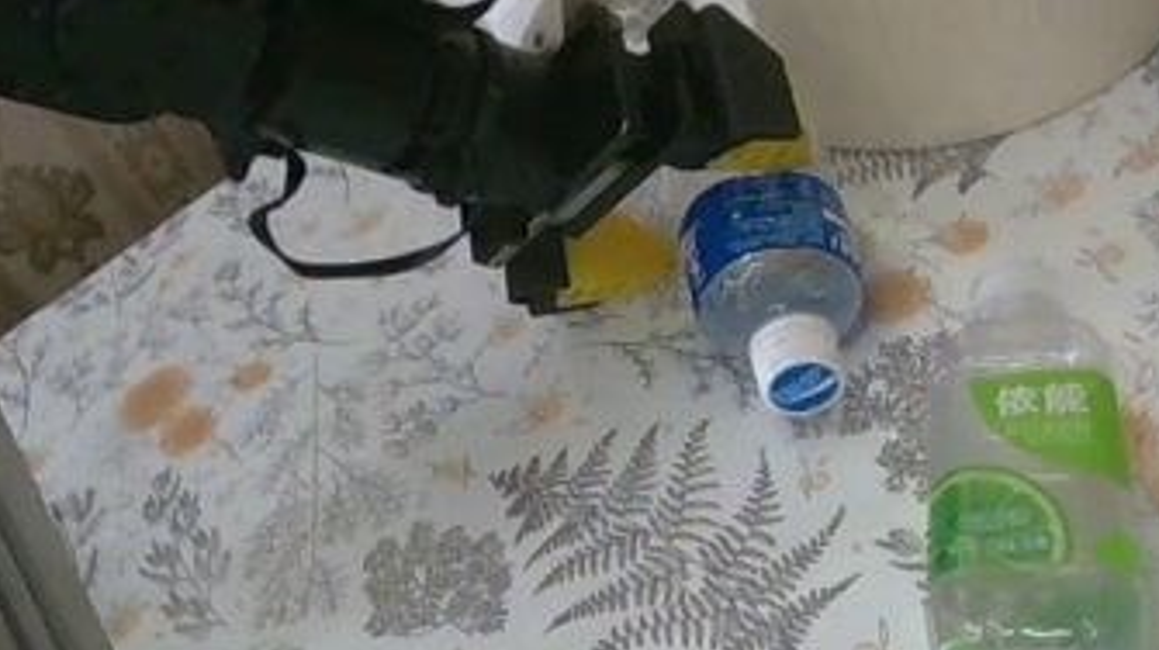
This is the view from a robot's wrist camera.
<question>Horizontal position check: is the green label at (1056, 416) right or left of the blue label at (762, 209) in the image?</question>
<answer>Right.</answer>
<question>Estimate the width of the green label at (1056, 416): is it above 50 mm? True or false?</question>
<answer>False.</answer>
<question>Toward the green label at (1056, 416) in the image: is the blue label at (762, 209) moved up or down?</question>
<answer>Down.</answer>
